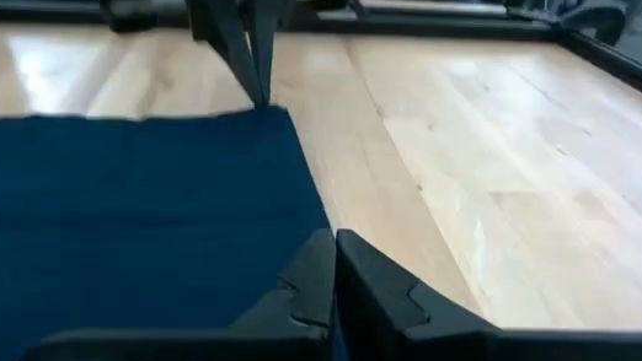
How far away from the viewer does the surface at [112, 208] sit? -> roughly 21.8 cm
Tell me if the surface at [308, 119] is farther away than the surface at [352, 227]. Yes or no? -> yes
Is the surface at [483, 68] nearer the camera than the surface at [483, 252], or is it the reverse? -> the surface at [483, 252]
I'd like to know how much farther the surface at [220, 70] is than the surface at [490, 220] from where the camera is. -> roughly 13.4 cm
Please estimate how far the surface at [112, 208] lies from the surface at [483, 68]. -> roughly 40.3 cm
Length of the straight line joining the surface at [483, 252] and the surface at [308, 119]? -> roughly 16.5 cm
